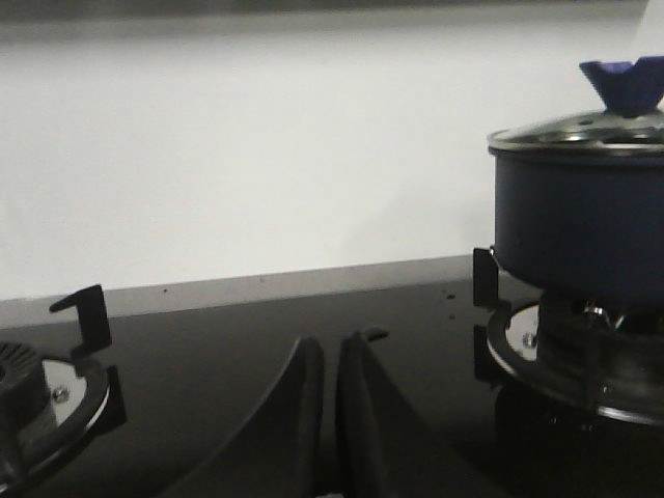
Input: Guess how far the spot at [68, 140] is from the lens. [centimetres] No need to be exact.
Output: 52 cm
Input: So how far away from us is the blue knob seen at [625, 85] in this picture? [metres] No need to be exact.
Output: 0.31 m
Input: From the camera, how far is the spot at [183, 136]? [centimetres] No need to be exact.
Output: 54 cm
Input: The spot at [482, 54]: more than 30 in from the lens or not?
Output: No
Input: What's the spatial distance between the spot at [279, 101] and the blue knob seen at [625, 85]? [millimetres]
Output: 334 mm
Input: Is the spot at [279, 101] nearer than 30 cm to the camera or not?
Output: No
